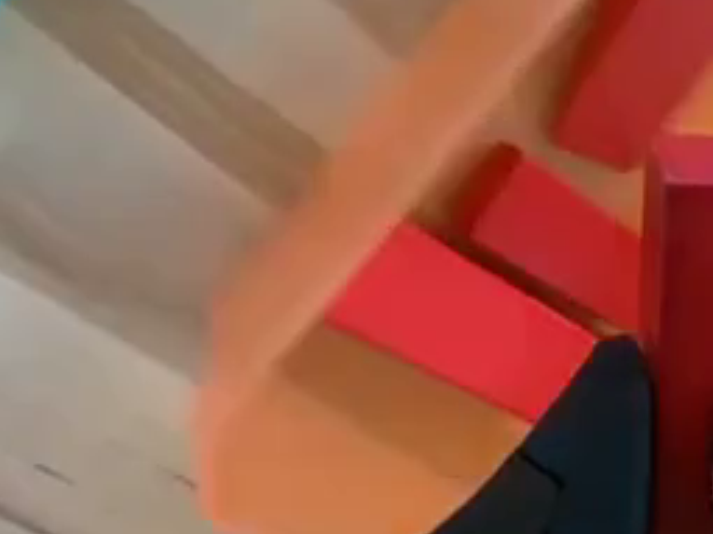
Query: What is the distance between the camera and the point at column 12, row 236? Give it in millimeters.
Result: roughly 209 mm
Query: In terms of distance from the camera, does the point at column 320, row 482 exceed the point at column 541, row 185? True or false?
Result: true
Query: How far is the point at column 141, row 367 from where the picture was taken? Give it in millimeters.
Result: roughly 227 mm
Query: Estimate the camera's range to the point at column 138, row 524. Give it in millimeters.
Result: roughly 242 mm
Query: What's the camera's distance to the point at column 74, row 311? Give it in millimeters.
Result: roughly 218 mm
Query: Camera distance of the point at column 90, row 490? Give it in millimeters.
Result: roughly 235 mm
Query: How far off is the point at column 74, row 311 from the point at column 320, row 482? Give it in millimeters.
Result: roughly 76 mm
Query: How far is the point at column 138, row 524 from the point at column 12, row 236? Give it in millimeters.
Result: roughly 78 mm
